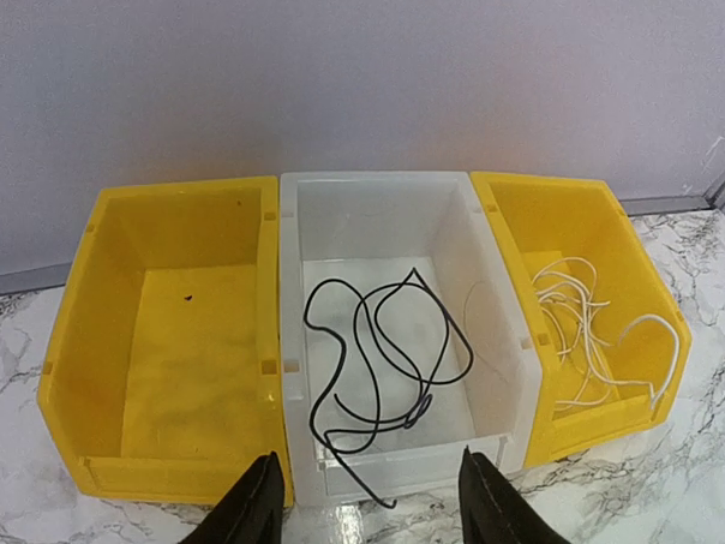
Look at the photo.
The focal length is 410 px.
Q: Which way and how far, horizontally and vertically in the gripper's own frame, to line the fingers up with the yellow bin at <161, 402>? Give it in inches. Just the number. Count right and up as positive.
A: (-5.1, -3.3)
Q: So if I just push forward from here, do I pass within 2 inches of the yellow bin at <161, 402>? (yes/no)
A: no
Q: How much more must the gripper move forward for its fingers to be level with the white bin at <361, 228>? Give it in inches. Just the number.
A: 7.7
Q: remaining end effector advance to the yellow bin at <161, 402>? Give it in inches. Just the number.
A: 4.0
